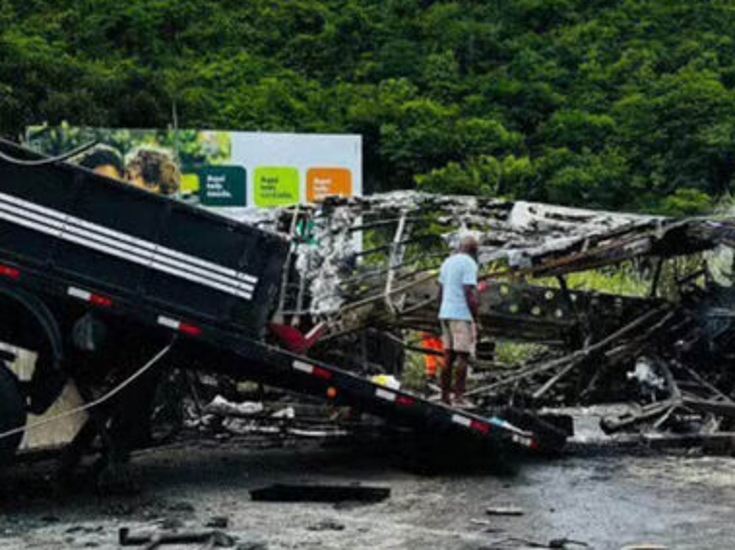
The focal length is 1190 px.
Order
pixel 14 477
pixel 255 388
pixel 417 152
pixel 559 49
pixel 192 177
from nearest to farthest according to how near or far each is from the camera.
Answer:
pixel 14 477 → pixel 255 388 → pixel 192 177 → pixel 417 152 → pixel 559 49

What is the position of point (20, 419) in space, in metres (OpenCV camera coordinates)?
(-2.72, 1.13, 9.57)

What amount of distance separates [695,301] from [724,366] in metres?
0.91

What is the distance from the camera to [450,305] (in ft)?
40.0

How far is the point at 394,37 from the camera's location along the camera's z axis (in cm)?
5315

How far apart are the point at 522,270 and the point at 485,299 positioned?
163 centimetres

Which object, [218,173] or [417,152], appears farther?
[417,152]

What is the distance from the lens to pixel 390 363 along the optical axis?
15486 millimetres

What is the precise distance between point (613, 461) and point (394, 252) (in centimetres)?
368

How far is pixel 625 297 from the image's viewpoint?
15.5 m

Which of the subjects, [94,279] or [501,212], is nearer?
[94,279]

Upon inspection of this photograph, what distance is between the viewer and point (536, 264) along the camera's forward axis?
13361 mm

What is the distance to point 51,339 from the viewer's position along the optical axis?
997 cm

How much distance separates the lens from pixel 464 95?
162ft

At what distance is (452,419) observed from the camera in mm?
10924

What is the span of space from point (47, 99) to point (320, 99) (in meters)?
13.2

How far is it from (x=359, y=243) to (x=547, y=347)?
3.20m

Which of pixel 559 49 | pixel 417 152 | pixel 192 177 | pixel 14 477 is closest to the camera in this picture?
pixel 14 477

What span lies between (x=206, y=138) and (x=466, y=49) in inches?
953

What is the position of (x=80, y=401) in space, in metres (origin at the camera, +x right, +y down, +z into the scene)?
(-2.49, 1.10, 10.57)

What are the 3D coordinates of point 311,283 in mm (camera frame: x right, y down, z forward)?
(-667, 96, 14342)

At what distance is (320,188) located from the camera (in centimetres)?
3336

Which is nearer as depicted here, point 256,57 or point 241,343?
point 241,343
